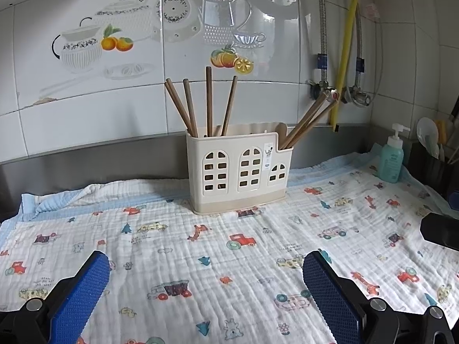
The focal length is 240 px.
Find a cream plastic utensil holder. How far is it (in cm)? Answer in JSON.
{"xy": [241, 169], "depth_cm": 40.9}
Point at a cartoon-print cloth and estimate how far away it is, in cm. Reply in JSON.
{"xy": [206, 335], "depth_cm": 22.3}
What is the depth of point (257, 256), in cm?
33.3
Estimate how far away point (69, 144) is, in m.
0.458
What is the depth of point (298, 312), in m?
0.240
